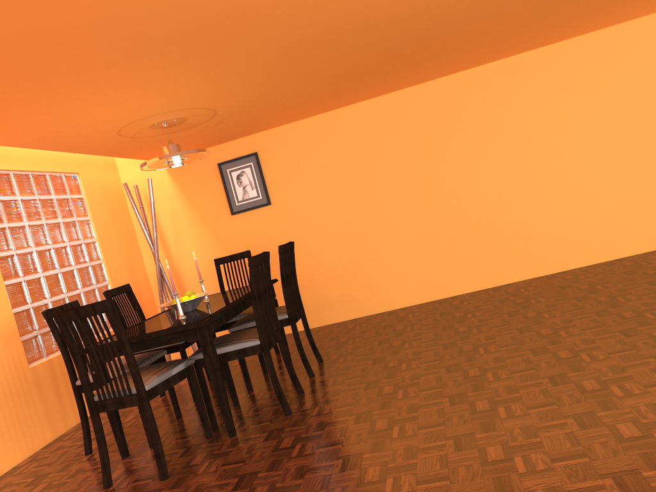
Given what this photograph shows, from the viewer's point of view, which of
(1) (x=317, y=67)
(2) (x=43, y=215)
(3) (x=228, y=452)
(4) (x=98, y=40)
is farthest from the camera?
(2) (x=43, y=215)

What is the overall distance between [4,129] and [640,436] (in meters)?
2.98

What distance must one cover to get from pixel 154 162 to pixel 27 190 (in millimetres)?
1093

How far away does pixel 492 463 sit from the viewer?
71.6 inches

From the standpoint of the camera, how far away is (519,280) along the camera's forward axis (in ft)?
14.8

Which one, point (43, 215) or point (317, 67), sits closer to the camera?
point (317, 67)

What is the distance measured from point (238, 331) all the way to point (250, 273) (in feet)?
1.49

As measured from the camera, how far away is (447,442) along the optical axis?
2050 mm

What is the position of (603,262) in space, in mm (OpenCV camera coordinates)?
(2119, 130, 4366)

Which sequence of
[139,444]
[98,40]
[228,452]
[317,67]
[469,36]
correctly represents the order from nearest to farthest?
[98,40], [228,452], [139,444], [317,67], [469,36]

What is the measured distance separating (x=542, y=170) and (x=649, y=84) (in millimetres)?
973

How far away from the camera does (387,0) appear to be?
2.41 meters

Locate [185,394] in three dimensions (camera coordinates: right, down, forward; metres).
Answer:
(-0.94, 0.98, 3.73)

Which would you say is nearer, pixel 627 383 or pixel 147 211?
pixel 627 383

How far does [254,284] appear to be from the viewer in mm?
2775

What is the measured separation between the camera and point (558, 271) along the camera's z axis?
4.46m

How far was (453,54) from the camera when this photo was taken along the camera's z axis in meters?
3.75

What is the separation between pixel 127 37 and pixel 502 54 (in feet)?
9.89

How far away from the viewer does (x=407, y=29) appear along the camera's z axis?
9.57 feet

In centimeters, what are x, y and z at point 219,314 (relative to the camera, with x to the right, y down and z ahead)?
(-53, 34, 277)

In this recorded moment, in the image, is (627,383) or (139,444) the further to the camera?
(139,444)

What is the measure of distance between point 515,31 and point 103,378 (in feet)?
10.2

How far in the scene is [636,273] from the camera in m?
3.76
